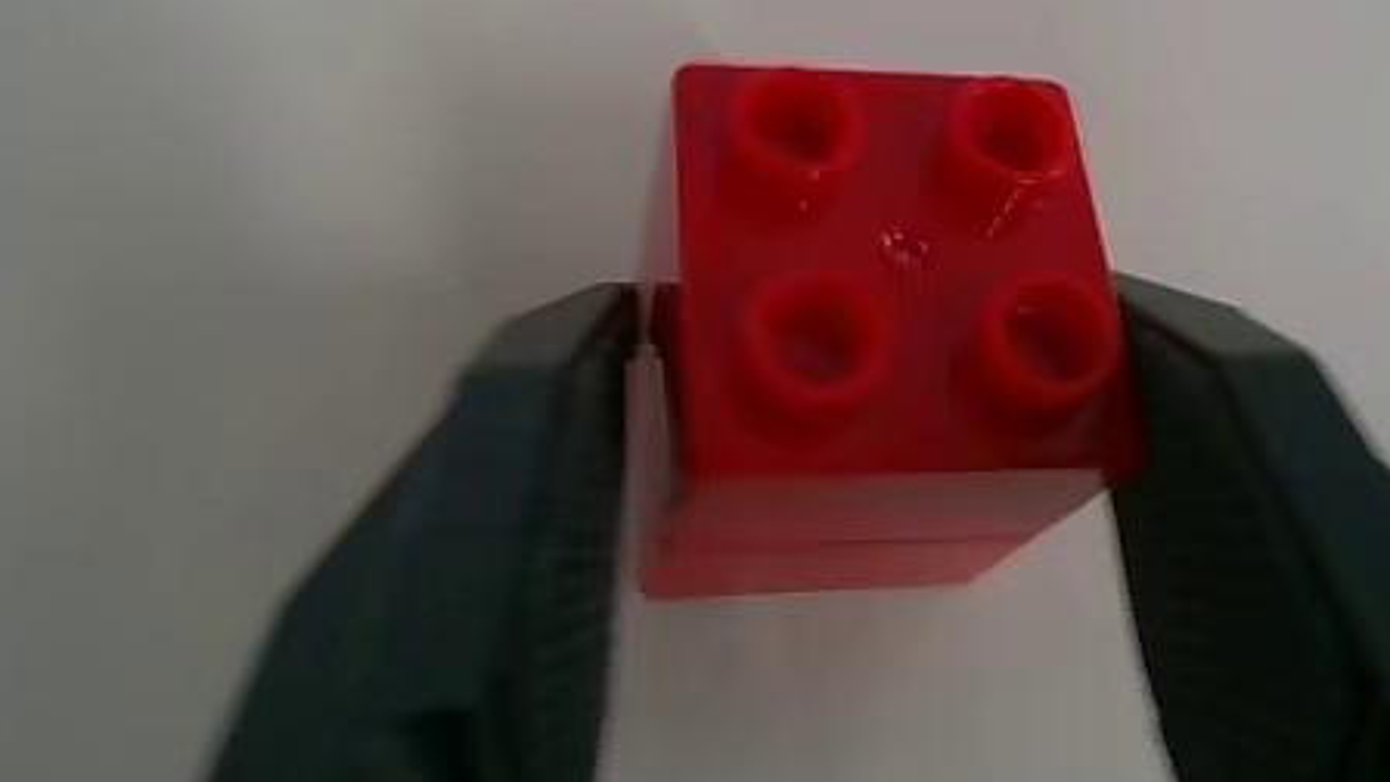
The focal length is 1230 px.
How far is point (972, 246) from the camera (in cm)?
9.0
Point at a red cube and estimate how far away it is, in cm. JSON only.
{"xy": [885, 321], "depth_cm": 8.3}
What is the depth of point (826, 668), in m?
0.10
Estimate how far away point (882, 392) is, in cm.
8.4
